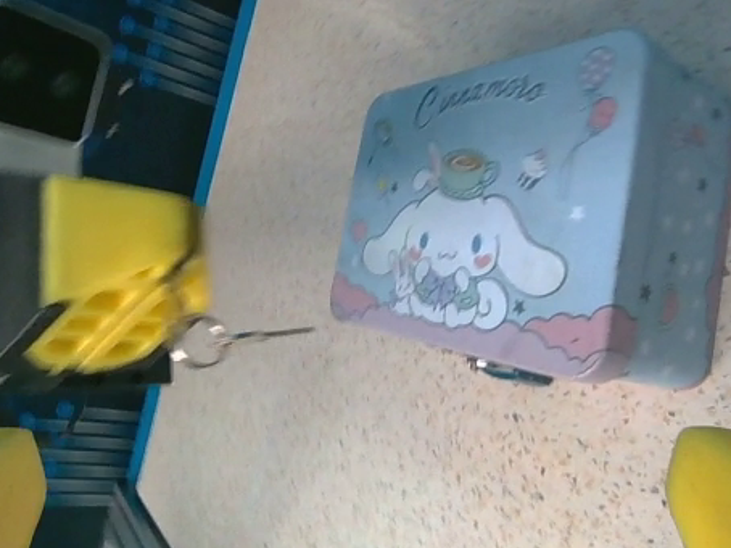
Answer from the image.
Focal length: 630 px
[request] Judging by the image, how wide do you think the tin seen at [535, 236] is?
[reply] 13.0 cm
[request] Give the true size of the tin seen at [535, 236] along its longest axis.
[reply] 18.4 cm
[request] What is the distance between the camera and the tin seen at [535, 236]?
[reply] 24.2 cm
